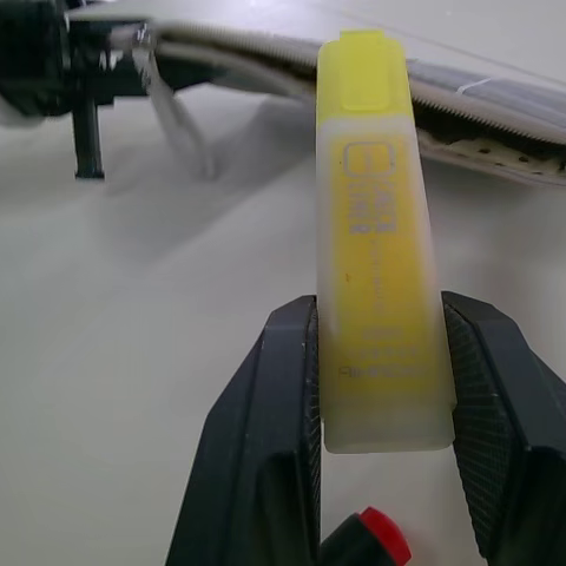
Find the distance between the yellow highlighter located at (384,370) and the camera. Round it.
0.08m
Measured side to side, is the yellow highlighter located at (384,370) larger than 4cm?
no
